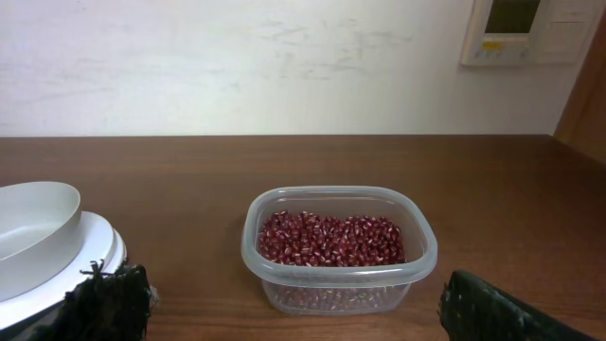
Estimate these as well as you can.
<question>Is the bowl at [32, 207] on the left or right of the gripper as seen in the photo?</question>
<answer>left</answer>
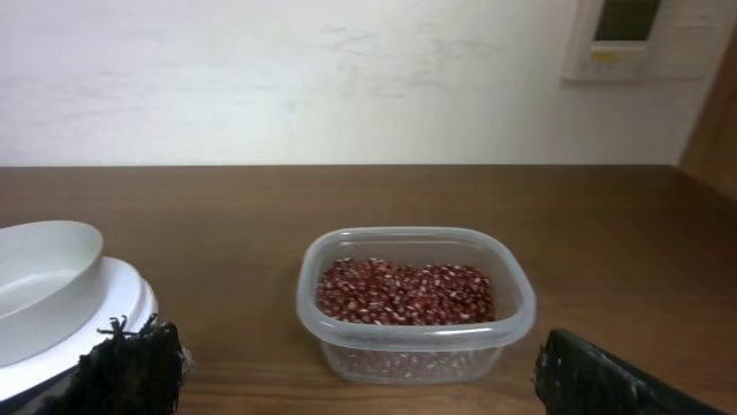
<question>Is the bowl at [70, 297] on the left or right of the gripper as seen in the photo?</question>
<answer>left</answer>
